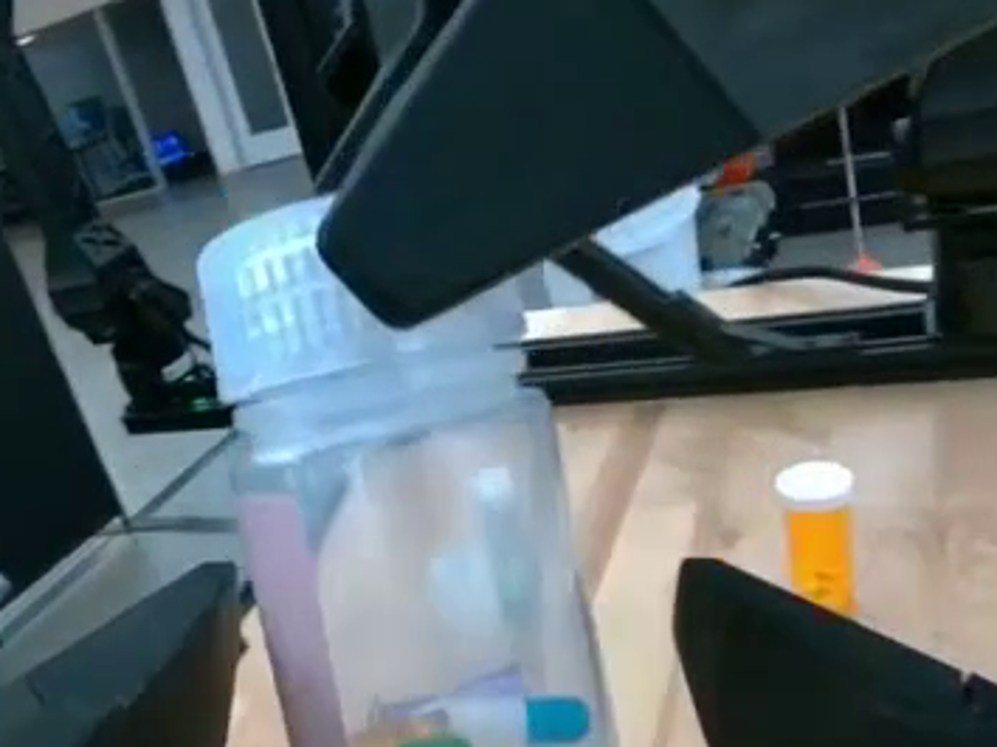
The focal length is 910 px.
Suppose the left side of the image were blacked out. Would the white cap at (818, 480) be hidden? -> No
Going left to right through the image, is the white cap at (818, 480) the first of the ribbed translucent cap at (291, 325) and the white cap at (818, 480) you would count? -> No
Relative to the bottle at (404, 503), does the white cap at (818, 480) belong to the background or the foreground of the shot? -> The background
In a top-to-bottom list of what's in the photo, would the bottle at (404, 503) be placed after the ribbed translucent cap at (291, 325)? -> Yes
